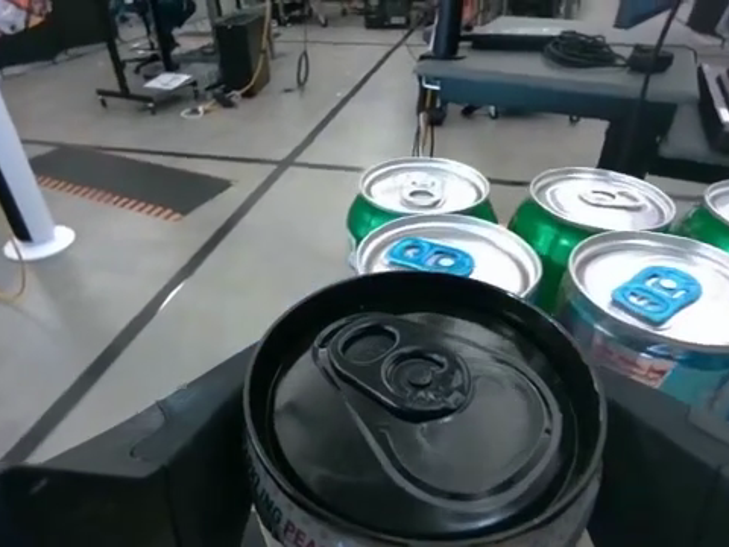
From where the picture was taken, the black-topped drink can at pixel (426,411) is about 7 cm away.
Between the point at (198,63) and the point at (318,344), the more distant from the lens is the point at (198,63).
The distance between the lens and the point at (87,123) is 364 cm.
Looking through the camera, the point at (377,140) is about 326 cm away.
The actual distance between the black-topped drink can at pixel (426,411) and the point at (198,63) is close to 502 cm.
